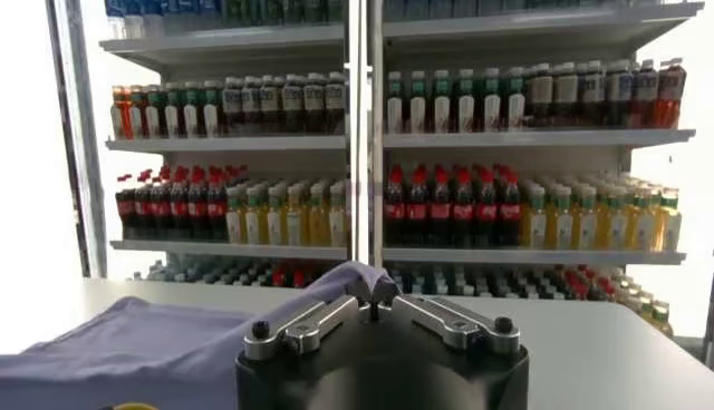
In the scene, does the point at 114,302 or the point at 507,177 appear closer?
the point at 114,302

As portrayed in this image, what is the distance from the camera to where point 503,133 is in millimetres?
1111

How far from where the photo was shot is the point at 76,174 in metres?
1.244

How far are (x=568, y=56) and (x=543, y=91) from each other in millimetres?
390

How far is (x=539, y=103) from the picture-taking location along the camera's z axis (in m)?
1.113

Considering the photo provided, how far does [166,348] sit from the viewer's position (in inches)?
19.85

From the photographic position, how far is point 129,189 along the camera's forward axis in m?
1.324

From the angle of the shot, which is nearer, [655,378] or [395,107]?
[655,378]

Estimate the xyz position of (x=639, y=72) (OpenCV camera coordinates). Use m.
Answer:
(0.798, -0.392, 1.050)

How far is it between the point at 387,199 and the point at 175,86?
2.772ft

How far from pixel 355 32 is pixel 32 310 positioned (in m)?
0.929

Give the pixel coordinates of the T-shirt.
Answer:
[169, 335]

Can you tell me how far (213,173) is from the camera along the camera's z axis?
1425mm

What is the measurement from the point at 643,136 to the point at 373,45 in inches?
32.21

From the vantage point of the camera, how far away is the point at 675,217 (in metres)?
1.059

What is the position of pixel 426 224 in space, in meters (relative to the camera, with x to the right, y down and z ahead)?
(0.211, 0.048, 1.192)

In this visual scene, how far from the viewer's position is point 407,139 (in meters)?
1.148

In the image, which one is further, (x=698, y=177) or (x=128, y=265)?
(x=128, y=265)
